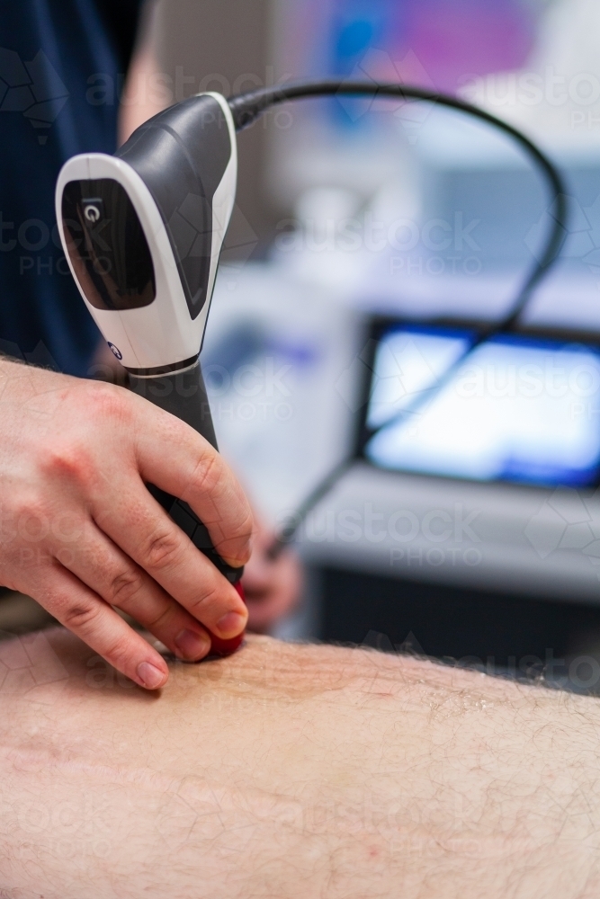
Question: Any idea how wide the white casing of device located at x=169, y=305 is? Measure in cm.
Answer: About 5.7 cm, judging by the image.

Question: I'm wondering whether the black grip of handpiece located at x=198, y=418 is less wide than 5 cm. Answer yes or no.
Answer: Yes.

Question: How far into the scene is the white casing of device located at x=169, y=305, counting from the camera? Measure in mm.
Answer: Roughly 356 mm from the viewpoint.

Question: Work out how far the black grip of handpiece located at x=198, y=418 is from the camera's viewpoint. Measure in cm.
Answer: The depth is 39.3 cm.

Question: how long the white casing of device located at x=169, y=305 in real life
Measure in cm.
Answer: Roughly 10.7 cm.

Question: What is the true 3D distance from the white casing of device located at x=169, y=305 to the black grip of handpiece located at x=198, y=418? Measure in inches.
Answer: About 2.2 in, straight-line.

